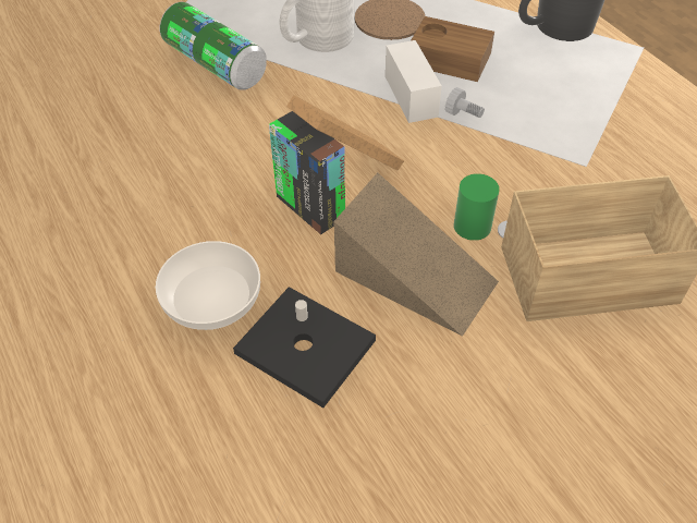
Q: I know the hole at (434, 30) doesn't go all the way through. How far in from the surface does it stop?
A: 0.3 in.
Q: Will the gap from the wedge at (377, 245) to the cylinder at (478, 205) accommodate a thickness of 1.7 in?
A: Nope.
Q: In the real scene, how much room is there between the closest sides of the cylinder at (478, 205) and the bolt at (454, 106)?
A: 5.1 in.
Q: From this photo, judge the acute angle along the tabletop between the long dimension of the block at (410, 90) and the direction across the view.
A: 74°.
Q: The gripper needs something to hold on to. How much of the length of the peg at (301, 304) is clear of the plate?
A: 0.7 in.
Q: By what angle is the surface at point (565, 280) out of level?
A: 90°.
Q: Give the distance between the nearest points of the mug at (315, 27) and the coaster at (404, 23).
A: 0.3 in.
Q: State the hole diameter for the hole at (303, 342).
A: 0.7 in.
